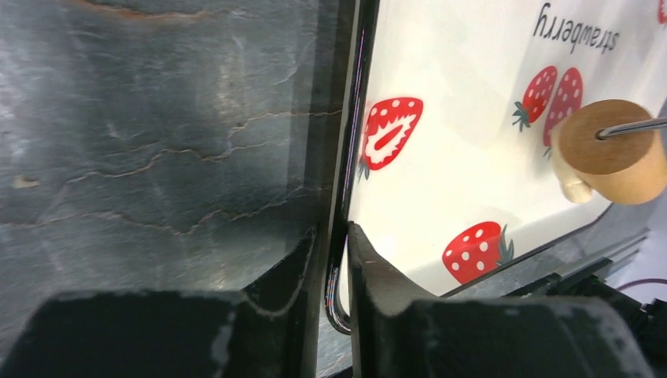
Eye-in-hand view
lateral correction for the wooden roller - Right 14 cm.
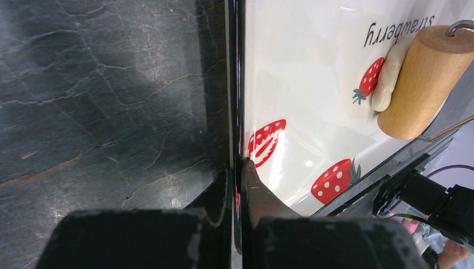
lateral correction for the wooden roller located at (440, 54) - Right 14 cm.
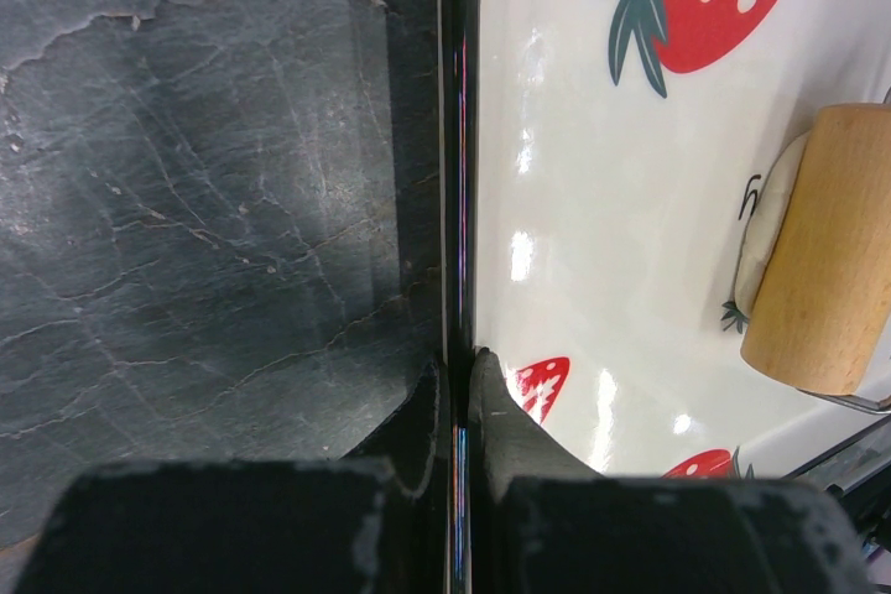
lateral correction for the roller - Right 13 cm.
